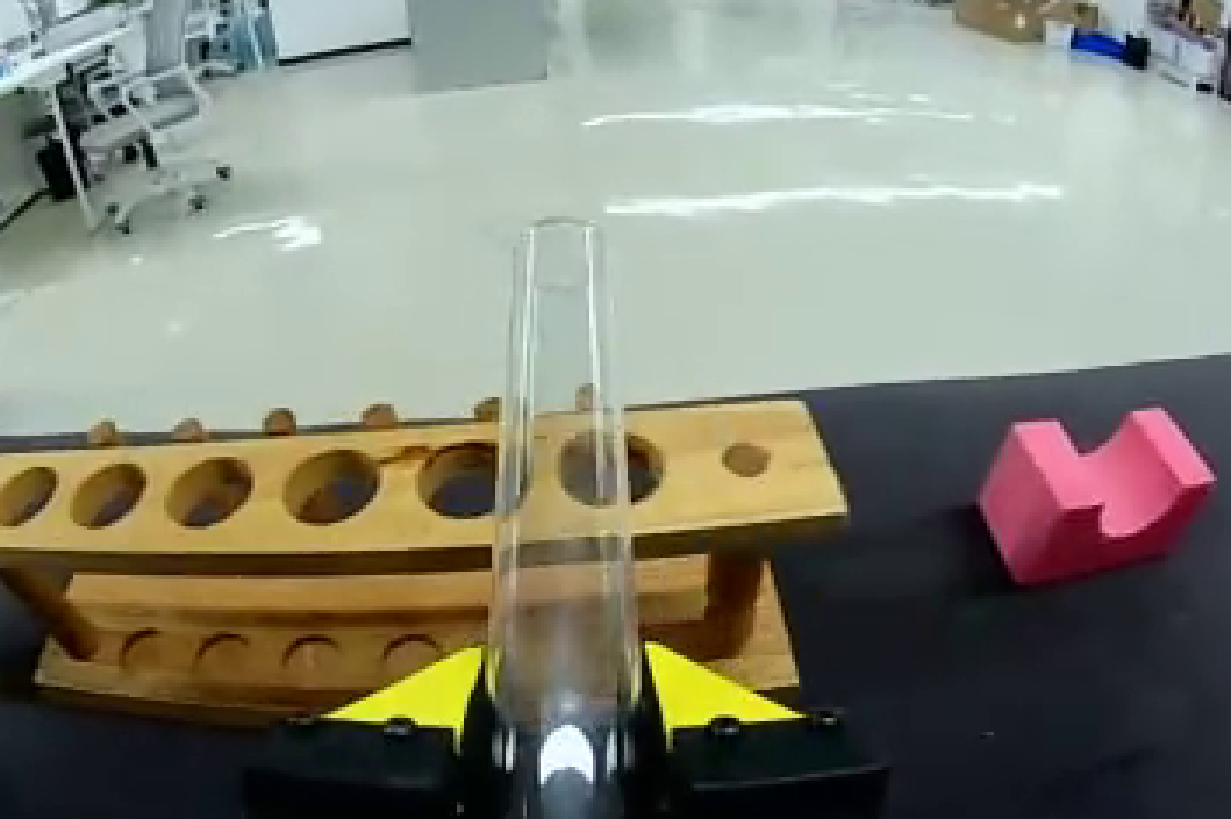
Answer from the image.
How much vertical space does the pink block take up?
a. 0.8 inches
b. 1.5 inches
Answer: b.
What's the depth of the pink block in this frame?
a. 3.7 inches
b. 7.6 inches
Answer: b.
